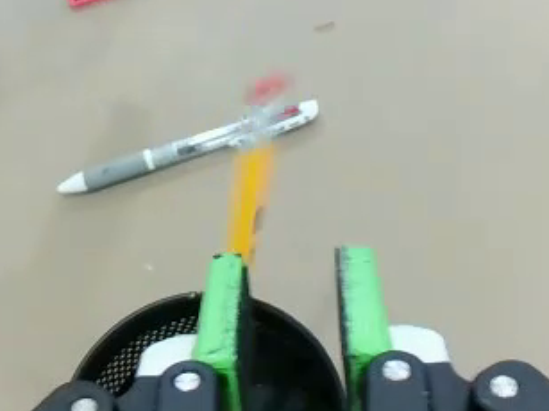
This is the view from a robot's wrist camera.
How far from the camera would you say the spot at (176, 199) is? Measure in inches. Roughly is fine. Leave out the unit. 13
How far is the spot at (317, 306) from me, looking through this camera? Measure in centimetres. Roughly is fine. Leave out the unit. 29
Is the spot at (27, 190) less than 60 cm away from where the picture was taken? yep
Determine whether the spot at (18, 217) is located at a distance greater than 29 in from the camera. nope
